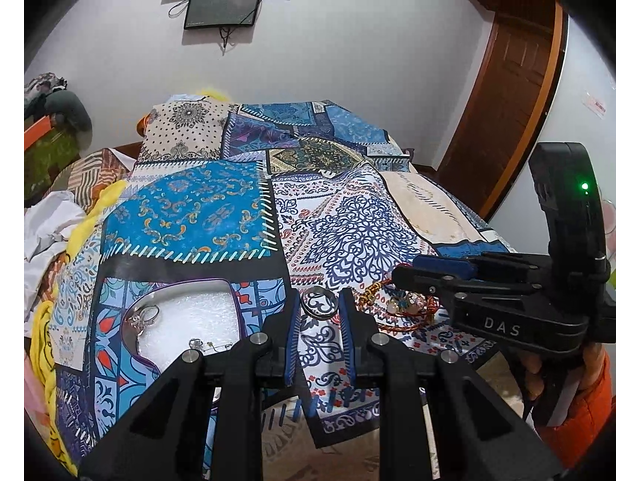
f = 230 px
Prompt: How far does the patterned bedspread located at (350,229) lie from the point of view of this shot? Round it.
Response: 0.22 meters

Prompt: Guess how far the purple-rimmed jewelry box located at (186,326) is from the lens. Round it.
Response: 0.14 meters

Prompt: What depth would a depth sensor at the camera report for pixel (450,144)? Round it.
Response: 1.81 meters

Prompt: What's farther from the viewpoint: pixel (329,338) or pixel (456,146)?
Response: Pixel (456,146)

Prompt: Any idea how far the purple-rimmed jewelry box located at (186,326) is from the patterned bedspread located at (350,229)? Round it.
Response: 0.16 meters

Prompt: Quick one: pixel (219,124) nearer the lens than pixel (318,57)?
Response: Yes

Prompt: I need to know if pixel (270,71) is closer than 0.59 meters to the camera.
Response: No

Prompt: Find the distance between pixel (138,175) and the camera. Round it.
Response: 0.38 meters

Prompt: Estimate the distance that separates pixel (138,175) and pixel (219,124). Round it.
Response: 0.24 meters

